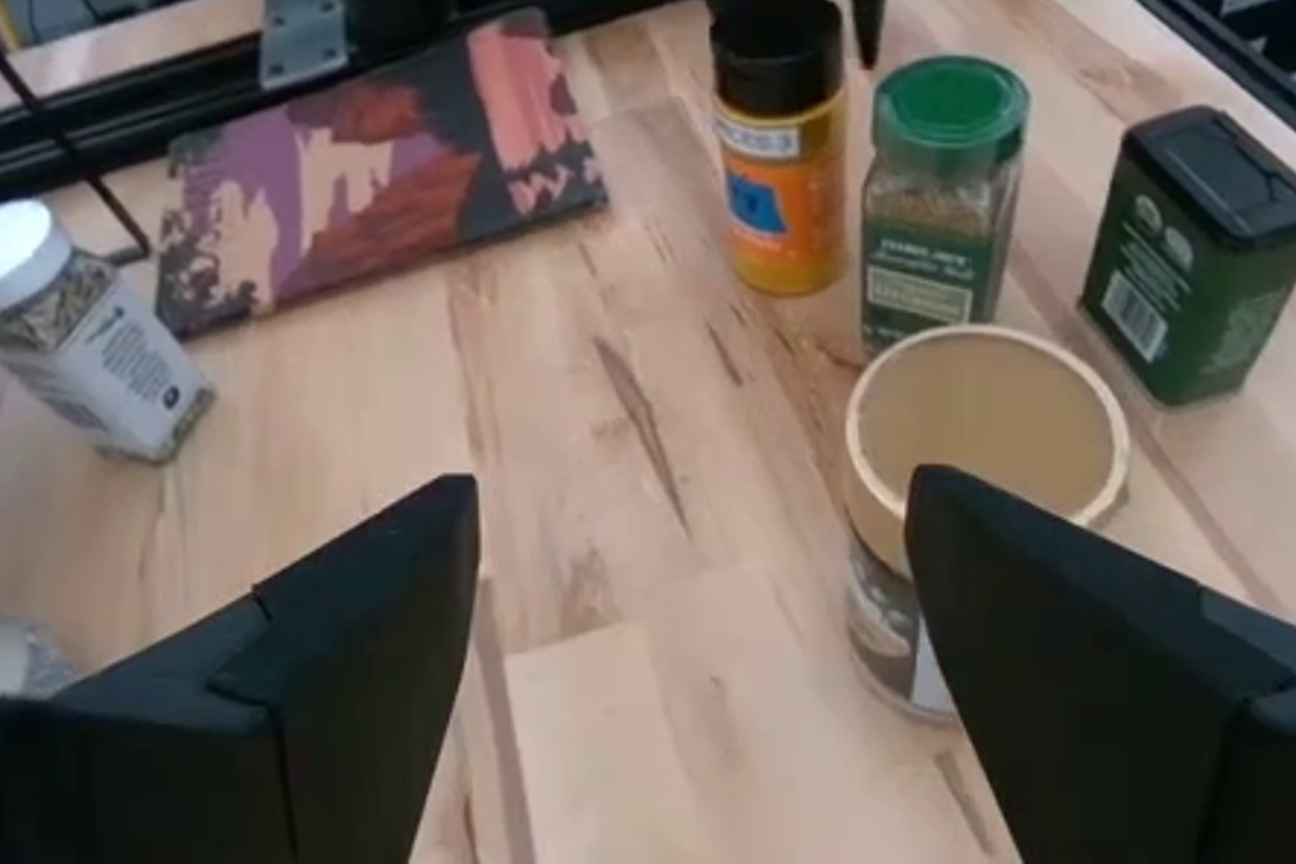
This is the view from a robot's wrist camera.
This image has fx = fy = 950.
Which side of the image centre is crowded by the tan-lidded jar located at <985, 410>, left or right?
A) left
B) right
B) right
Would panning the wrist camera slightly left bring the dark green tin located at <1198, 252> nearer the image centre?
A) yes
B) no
B) no
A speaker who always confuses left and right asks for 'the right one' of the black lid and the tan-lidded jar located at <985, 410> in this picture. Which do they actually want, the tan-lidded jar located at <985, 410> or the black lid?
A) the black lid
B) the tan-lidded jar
A) the black lid
